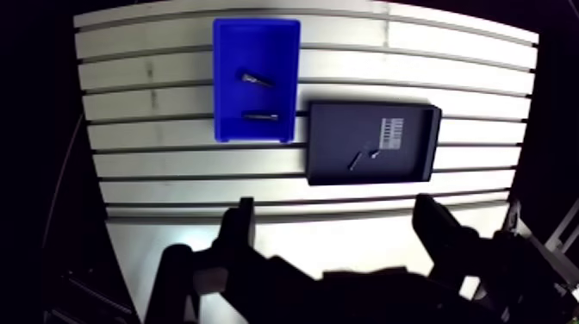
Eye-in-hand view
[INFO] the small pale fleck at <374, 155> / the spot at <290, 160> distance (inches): 5.2
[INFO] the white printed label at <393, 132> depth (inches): 19.6
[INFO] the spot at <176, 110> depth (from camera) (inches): 18.5
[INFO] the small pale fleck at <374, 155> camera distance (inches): 20.0
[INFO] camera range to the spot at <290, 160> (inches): 20.2
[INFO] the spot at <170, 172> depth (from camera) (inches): 20.0
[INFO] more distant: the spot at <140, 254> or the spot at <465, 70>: spot at <140, 254>
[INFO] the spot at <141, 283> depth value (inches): 23.0
